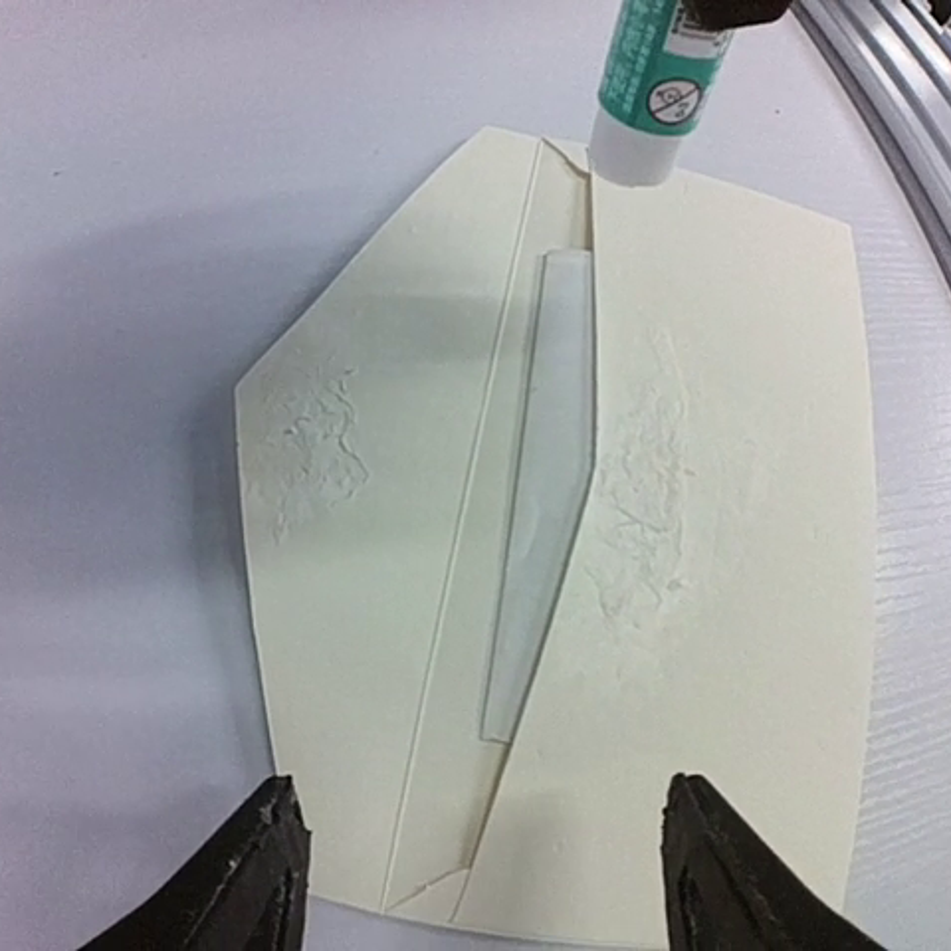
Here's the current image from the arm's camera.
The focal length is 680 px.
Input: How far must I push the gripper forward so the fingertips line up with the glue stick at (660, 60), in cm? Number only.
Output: 5.2
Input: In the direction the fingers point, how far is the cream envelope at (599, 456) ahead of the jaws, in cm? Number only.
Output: 8.7
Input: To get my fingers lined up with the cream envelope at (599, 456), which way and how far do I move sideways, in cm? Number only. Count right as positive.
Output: 2.6
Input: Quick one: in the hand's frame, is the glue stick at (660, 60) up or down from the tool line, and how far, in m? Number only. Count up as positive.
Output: 0.107
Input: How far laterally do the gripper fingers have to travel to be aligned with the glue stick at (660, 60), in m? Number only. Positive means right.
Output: 0.028
